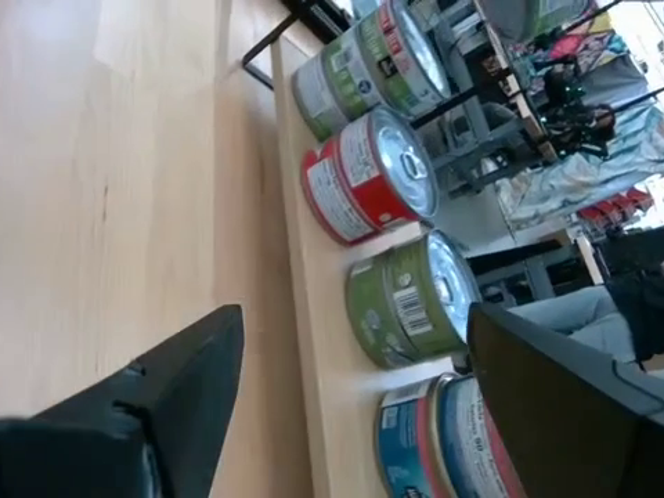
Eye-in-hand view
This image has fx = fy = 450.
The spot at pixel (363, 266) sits thirty-two centimetres from the camera.
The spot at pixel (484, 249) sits three hundred sixty-eight centimetres from the camera.
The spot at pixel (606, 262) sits three hundred two centimetres from the camera.
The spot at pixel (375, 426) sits twenty-eight centimetres from the camera.
